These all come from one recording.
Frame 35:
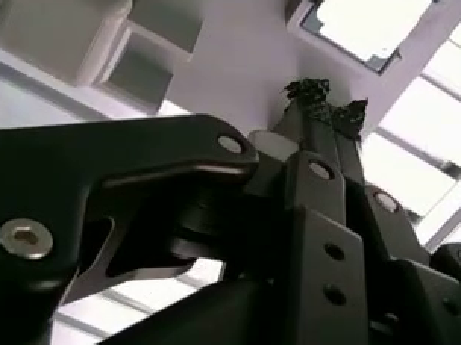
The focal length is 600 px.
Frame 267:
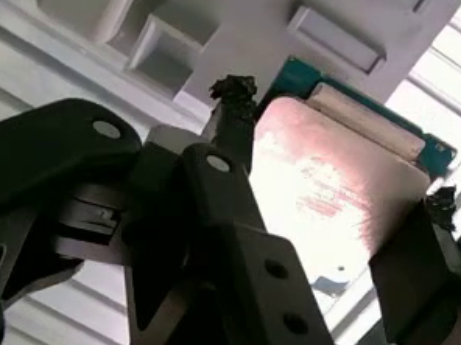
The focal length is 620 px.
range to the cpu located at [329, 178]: 14.4 centimeters
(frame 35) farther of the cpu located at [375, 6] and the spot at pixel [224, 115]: the spot at pixel [224, 115]
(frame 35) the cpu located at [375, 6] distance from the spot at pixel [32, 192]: 22.7 centimeters
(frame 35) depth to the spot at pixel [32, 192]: 8.3 centimeters
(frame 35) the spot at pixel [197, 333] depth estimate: 7.6 centimeters
